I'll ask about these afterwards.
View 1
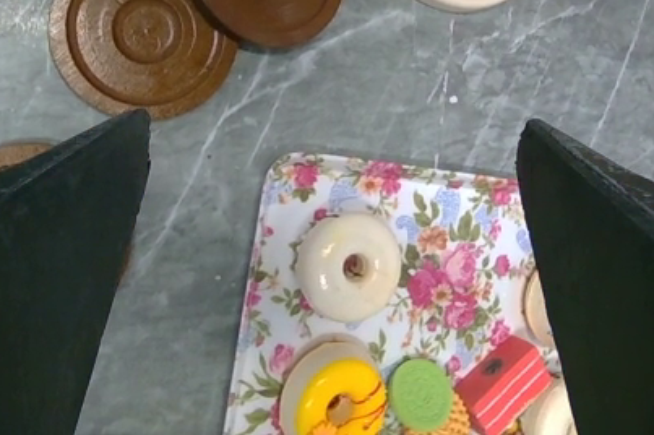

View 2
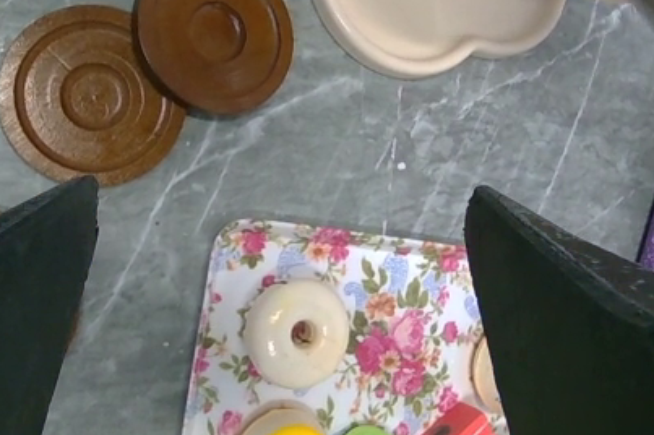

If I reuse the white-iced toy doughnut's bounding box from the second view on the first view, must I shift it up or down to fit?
Up.
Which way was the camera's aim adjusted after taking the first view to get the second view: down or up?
Up.
